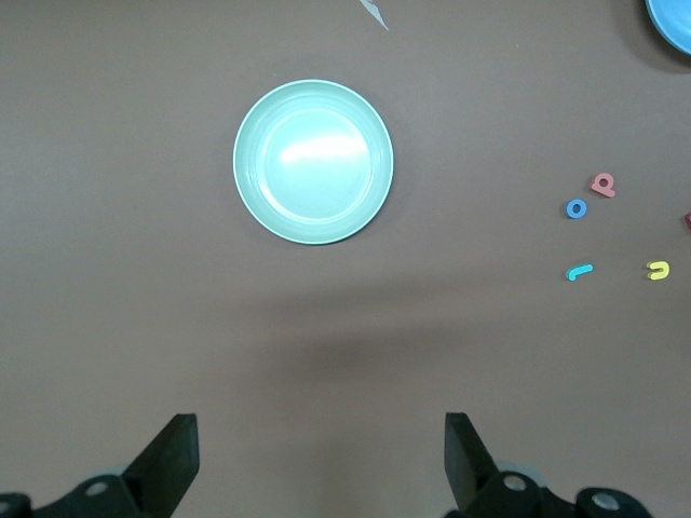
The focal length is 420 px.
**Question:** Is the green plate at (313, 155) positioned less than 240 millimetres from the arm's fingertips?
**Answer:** No.

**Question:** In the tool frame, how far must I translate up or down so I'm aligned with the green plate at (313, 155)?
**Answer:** 166 millimetres up.

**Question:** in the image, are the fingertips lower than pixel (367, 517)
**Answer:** No.

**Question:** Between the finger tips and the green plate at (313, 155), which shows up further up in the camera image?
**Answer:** The green plate at (313, 155).

